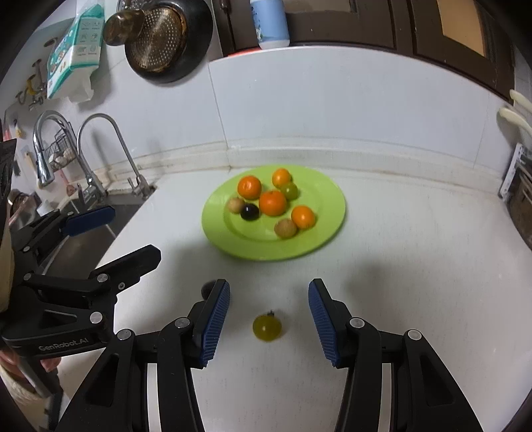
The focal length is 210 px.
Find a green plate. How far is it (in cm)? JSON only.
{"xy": [325, 232], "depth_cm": 24.8}
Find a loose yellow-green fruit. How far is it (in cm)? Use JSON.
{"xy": [267, 328], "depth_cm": 17.2}
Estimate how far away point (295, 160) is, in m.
0.395
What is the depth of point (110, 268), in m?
0.091
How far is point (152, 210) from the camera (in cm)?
37.4
